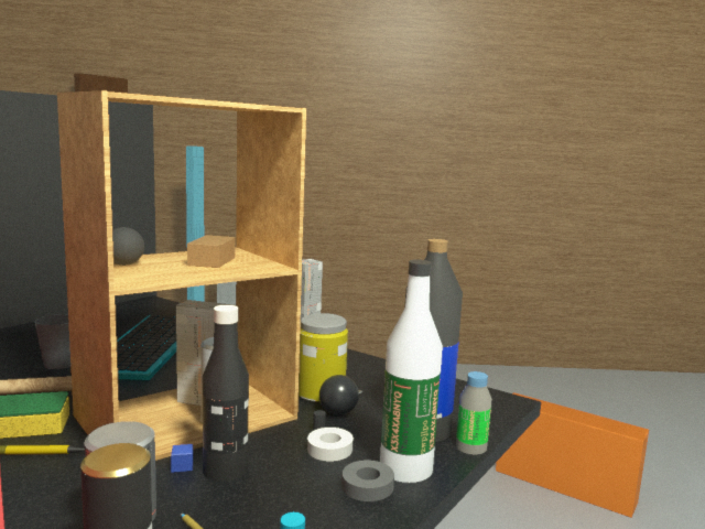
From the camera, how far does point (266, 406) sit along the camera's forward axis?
1057 mm

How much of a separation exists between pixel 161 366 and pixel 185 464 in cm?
39.3

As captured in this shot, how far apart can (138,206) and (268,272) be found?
83.7 cm

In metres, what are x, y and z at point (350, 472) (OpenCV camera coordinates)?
(-0.002, 0.278, 0.835)

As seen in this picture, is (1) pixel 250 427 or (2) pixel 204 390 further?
(1) pixel 250 427

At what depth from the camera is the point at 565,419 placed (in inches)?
94.00

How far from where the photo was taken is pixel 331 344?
1065 mm

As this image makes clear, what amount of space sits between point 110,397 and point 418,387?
40.6 centimetres

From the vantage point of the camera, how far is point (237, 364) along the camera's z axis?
0.824 metres

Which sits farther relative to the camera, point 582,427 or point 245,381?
point 582,427

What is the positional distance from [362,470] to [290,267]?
330 millimetres

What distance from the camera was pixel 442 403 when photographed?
0.952 m

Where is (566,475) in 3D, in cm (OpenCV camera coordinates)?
(85.0, 83.8, 241.6)

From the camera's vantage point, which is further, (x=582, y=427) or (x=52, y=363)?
(x=582, y=427)

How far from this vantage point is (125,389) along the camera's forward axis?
3.678ft

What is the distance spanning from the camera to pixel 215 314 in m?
0.815

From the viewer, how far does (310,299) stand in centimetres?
131.1
